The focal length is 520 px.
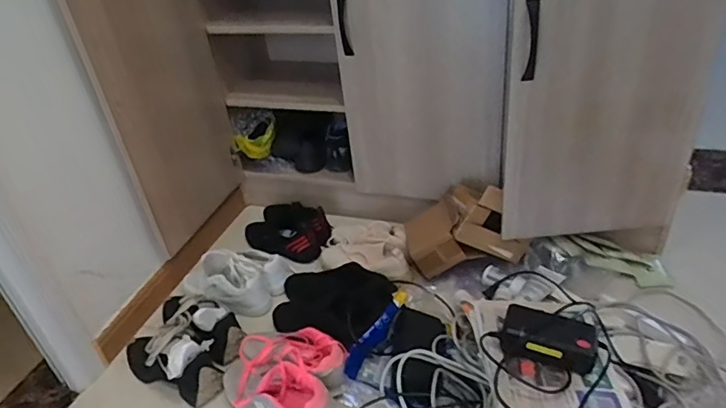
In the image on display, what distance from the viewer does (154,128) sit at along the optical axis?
119.3 centimetres

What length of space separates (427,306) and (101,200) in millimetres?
744

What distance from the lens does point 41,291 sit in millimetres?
1000

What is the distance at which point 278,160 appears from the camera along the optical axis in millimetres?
1517

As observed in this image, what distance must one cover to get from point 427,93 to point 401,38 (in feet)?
0.469

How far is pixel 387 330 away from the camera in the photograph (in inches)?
42.56

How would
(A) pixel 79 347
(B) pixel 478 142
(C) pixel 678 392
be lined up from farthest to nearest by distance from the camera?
(B) pixel 478 142
(A) pixel 79 347
(C) pixel 678 392

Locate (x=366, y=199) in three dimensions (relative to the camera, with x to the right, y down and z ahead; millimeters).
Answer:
(9, -11, 1434)

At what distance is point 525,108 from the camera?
106.8 centimetres

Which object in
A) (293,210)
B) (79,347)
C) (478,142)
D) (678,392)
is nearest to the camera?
(678,392)

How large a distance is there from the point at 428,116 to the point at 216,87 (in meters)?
0.574

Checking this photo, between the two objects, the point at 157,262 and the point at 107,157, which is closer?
the point at 107,157

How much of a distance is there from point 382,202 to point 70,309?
77.6 cm

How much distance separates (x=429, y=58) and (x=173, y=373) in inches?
33.72

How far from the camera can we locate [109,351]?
1.154m

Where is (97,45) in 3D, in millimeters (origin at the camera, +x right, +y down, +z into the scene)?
(-513, -306, 1013)

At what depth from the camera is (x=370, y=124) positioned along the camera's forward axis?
4.295 feet

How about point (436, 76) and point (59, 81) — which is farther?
point (436, 76)

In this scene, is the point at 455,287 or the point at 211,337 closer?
the point at 211,337

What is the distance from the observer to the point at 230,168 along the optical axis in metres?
1.479

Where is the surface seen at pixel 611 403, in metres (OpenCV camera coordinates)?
(0.390, 0.314, 0.822)

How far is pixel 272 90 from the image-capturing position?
55.47 inches

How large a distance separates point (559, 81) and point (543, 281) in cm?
41.8
